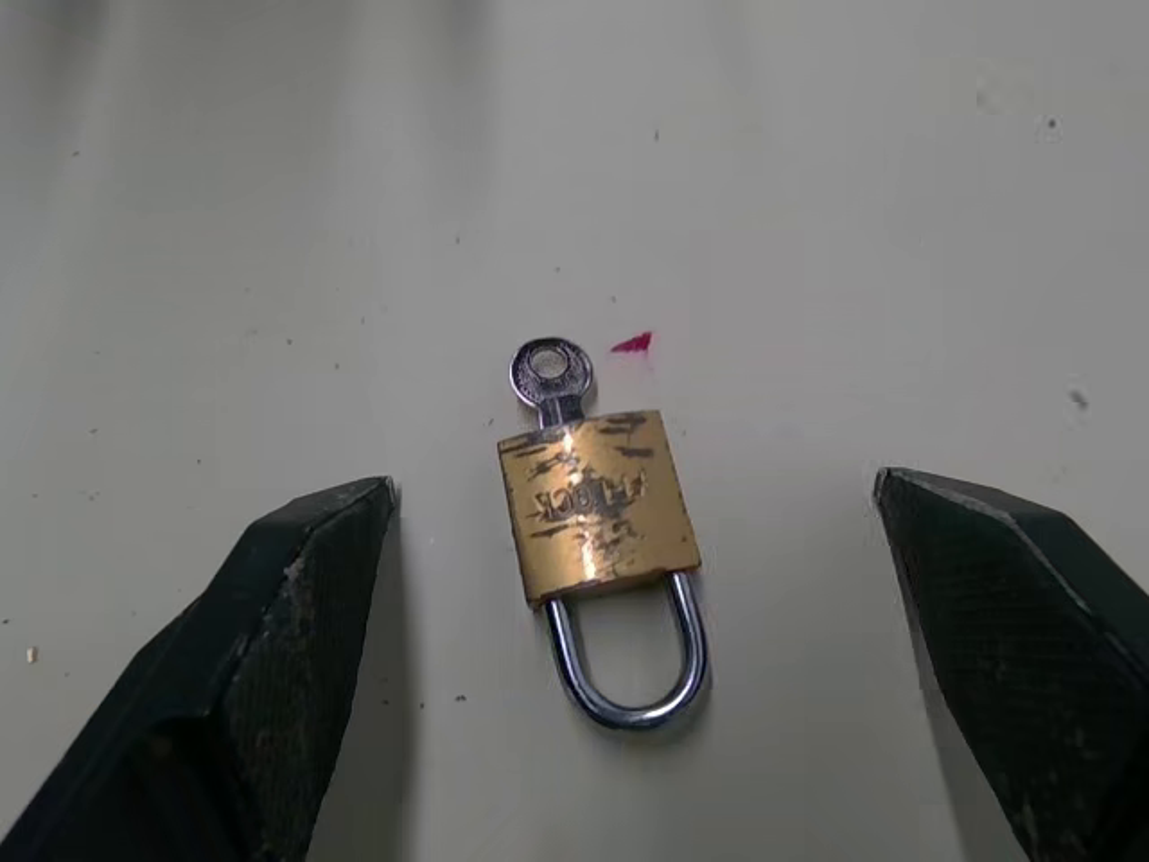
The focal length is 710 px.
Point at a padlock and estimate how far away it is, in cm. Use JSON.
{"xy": [600, 521], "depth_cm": 9.2}
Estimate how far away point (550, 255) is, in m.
0.12
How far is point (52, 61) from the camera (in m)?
0.14
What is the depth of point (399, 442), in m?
0.11
